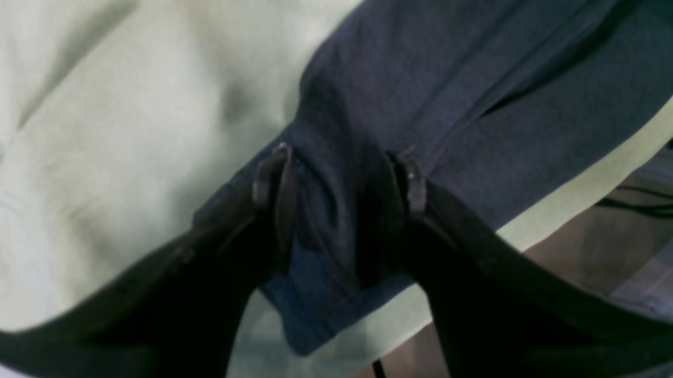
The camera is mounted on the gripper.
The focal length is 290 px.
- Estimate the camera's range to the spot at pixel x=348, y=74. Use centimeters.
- 12.6 cm
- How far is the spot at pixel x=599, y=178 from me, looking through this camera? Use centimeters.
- 16.9 cm
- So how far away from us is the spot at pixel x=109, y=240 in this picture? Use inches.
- 5.8 in
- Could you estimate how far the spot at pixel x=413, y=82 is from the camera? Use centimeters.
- 13.1 cm
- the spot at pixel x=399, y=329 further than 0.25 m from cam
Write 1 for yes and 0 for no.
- 0
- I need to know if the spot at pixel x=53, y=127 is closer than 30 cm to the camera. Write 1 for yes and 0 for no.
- 1
